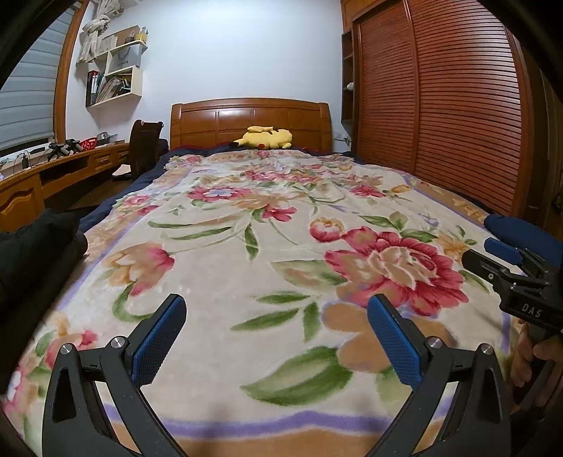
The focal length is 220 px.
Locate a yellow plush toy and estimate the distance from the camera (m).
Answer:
[264, 138], 1.522 m

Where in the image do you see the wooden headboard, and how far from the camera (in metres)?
(250, 120), 1.614 metres

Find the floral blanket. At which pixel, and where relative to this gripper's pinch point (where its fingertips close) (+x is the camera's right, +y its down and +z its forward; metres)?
[282, 225], offset (0.013, -0.063, 0.342)

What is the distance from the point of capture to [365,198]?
2.144 ft

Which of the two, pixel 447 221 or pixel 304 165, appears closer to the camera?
pixel 447 221

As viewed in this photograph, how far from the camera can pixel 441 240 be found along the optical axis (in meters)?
0.42

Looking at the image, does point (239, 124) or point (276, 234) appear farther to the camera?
point (239, 124)

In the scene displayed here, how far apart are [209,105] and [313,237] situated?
168.6 cm

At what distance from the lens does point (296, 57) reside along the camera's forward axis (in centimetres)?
148.0

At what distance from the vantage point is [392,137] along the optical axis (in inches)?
44.60

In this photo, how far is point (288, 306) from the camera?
0.26 metres

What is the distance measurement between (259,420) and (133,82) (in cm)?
212.8

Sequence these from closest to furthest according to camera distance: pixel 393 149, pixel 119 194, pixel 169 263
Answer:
pixel 169 263, pixel 119 194, pixel 393 149

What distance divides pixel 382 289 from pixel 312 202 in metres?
0.38

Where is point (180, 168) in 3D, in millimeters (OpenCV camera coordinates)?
(-561, -408, 1146)

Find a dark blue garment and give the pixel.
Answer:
(521, 232)

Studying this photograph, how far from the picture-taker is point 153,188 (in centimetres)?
78.0

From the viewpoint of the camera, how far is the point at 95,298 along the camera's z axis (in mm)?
223

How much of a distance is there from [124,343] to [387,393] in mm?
207

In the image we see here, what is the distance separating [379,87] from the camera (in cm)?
111.2

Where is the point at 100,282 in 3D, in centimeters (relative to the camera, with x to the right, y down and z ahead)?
(-27.6, 6.9, 25.5)
